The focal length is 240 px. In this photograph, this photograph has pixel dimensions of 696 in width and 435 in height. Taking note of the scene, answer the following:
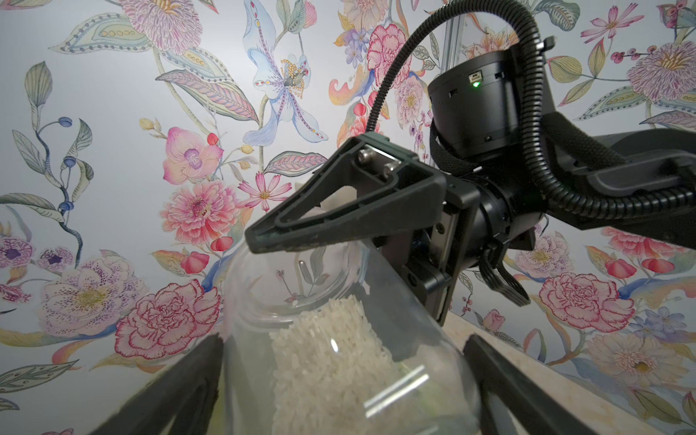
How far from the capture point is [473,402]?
0.260 ft

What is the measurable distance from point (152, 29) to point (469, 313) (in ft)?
3.28

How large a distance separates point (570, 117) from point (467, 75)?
0.64m

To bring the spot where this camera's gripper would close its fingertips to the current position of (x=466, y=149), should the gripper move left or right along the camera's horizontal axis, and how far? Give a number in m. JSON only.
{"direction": "right", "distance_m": 0.080}

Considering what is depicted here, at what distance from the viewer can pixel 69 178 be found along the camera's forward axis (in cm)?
33.1

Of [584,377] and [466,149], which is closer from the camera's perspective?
[466,149]

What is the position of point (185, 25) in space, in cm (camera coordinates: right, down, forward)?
(-24.7, -27.0, 37.7)

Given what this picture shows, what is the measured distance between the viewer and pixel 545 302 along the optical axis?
2.114 ft

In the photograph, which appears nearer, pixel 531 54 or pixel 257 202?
pixel 531 54

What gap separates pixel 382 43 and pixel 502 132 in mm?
589

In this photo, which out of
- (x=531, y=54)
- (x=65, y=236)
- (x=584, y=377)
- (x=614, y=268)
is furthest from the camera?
(x=584, y=377)

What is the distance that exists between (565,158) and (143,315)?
57.9cm

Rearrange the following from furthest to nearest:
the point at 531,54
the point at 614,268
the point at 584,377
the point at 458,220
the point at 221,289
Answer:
the point at 584,377, the point at 614,268, the point at 221,289, the point at 531,54, the point at 458,220

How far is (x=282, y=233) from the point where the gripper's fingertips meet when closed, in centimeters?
4.9

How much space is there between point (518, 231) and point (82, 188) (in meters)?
0.51

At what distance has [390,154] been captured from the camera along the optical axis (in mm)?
112

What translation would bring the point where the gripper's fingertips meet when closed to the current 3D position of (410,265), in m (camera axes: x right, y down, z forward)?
(0.036, -0.023, 0.041)

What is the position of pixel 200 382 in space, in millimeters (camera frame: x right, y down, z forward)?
(-47, 53, 80)

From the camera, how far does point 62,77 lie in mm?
310

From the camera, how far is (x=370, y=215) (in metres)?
0.09

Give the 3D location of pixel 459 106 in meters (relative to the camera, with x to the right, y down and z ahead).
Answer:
(0.074, -0.064, 0.157)

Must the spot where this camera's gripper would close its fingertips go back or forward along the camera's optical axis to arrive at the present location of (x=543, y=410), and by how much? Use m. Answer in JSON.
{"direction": "back", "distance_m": 0.034}

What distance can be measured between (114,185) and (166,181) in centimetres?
6.4

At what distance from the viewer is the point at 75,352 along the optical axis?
369 mm

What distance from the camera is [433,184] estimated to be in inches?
3.58

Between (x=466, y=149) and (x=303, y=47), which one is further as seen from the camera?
(x=303, y=47)

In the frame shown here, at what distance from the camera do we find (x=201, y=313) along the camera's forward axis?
471 mm
